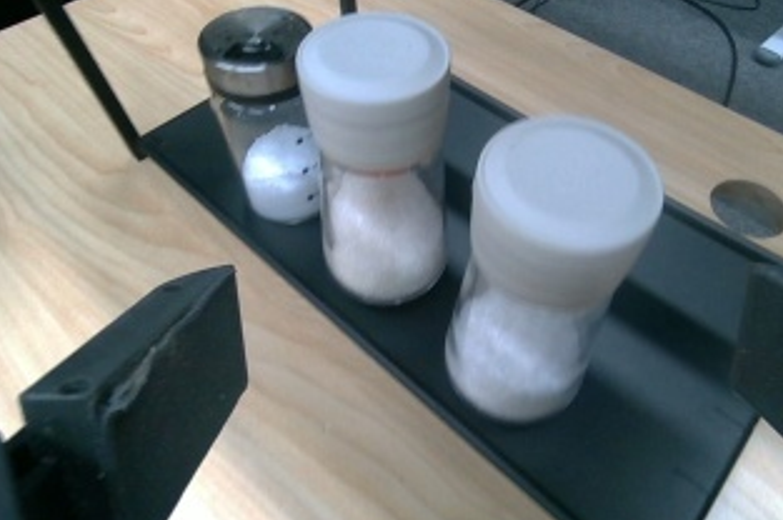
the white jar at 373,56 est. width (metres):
0.05
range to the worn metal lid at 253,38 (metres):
0.25
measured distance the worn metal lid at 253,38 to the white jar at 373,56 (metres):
0.09
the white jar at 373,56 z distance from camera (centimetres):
19
